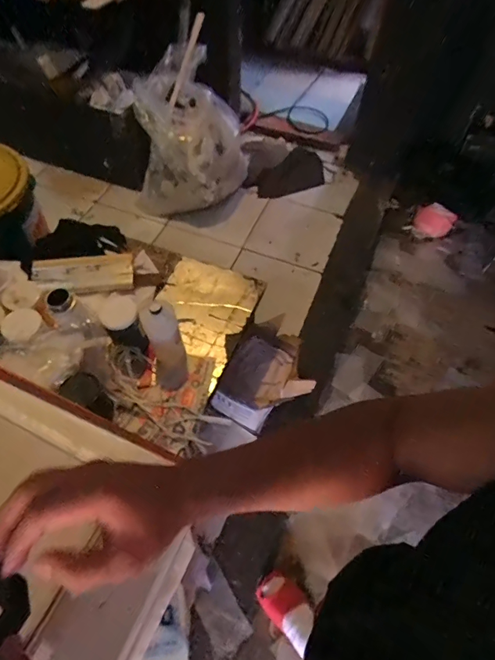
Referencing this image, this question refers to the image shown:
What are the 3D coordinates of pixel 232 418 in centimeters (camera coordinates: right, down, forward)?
(-5.3, 31.7, 145.6)

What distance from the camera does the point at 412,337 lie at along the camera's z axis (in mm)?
1829

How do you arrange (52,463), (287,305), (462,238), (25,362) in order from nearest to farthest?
(52,463), (25,362), (287,305), (462,238)

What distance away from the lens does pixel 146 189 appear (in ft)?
6.639

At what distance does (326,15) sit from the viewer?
2079mm

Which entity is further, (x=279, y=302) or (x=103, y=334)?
(x=279, y=302)

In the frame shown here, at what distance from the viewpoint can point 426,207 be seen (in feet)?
7.173

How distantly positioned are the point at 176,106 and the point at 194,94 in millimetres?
116

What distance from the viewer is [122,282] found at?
1.288 metres

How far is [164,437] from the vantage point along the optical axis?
1047 millimetres

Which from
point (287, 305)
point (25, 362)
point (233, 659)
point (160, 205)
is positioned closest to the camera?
point (25, 362)

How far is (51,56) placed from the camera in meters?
1.807

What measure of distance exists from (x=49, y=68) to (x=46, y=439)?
2.036 metres

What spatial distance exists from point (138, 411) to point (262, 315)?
928 mm

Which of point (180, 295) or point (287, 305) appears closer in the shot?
point (180, 295)

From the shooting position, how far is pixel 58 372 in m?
0.960

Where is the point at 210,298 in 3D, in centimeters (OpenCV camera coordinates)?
(-11.9, -10.1, 128.7)

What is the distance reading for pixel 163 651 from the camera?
2.519 feet

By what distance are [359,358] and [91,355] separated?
117.7cm

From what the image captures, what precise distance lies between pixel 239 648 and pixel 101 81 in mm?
2279

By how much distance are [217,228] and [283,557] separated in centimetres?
140.8

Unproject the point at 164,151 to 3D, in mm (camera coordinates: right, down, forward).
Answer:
(-362, -774, 1758)

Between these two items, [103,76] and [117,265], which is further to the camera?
[103,76]
